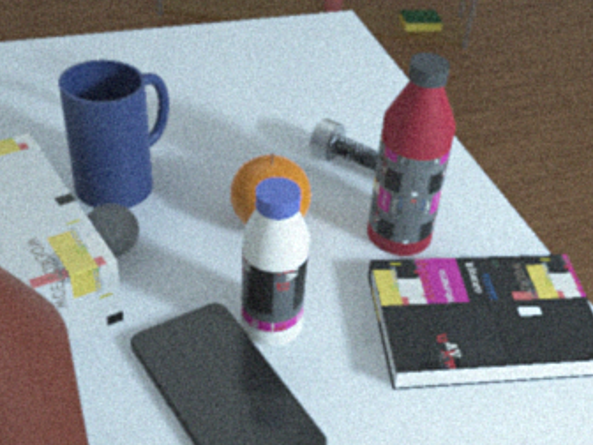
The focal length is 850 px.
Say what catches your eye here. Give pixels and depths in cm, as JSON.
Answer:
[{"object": "bottle", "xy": [274, 263], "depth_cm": 59.0}]

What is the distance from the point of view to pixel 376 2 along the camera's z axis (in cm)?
253.3

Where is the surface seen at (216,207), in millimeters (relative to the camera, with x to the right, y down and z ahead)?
(-69, -13, 763)

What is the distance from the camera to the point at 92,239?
2.068 feet

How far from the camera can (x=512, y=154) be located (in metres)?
2.00

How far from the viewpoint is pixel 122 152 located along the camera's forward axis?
0.72 m

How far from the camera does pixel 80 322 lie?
2.080ft

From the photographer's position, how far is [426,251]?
73.4 cm

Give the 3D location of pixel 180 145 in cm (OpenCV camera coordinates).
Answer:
(-10.7, -7.2, 82.8)

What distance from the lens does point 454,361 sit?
61.6 centimetres

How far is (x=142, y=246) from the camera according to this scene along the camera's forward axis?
2.365 feet
